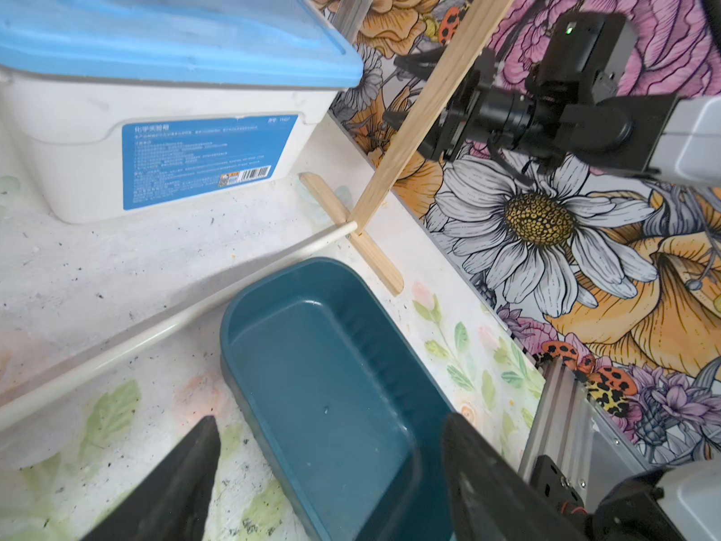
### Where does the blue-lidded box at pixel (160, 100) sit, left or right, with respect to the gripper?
left

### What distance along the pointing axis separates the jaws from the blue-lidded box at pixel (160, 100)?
0.191 meters

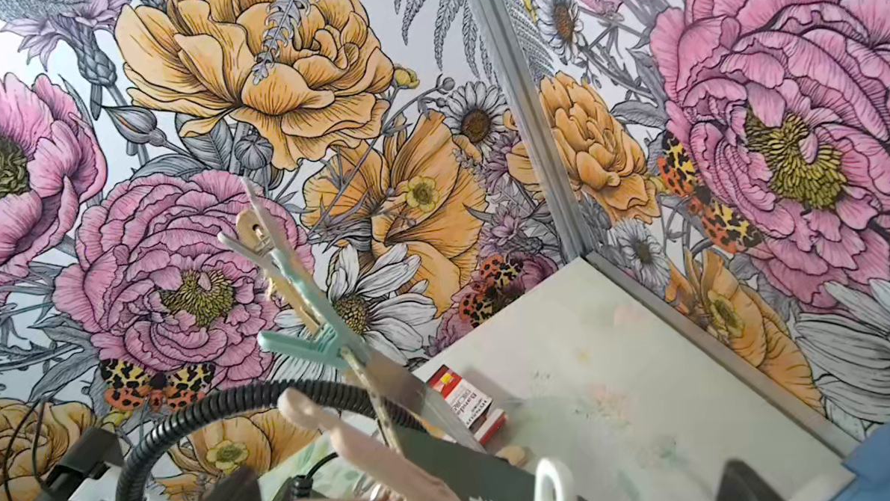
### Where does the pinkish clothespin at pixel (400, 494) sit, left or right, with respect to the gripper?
left

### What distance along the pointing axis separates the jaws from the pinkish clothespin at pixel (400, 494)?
0.045 meters

